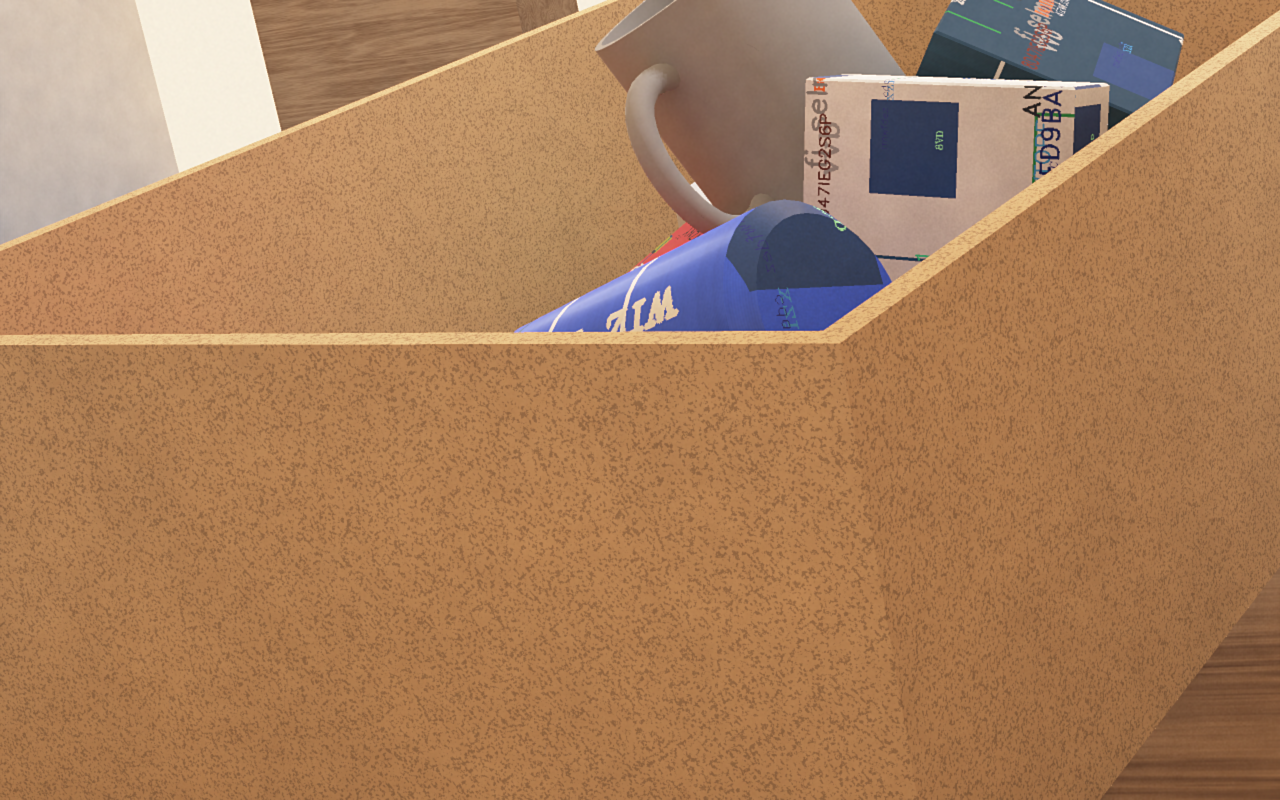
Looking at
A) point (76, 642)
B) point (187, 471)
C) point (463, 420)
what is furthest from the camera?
point (76, 642)

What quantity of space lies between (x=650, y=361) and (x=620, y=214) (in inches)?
23.25

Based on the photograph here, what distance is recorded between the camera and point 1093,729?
0.642 meters

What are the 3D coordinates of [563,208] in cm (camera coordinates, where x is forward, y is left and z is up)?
(109.5, 3.6, 9.1)

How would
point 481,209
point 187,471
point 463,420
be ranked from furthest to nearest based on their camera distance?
point 481,209 → point 187,471 → point 463,420

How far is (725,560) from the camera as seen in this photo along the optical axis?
0.560m

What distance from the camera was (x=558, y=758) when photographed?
2.016ft

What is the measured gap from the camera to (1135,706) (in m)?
0.667

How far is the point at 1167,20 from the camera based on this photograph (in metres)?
1.073

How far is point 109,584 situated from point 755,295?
0.752ft

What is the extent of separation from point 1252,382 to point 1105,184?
134mm

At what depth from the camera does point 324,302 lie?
0.957 meters

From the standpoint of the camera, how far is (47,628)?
2.341ft

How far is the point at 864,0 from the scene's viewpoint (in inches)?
45.41

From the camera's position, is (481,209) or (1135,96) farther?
(481,209)

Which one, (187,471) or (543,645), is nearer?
(543,645)

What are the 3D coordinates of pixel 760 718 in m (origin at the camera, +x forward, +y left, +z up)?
(0.572, -0.030, -0.079)

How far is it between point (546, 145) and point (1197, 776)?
0.530 meters

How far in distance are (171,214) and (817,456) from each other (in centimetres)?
42.3

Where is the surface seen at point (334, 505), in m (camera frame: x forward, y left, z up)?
(0.626, 0.083, -0.029)

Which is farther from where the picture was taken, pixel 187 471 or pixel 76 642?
pixel 76 642

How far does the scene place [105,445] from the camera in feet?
2.191

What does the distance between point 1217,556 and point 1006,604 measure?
153 mm
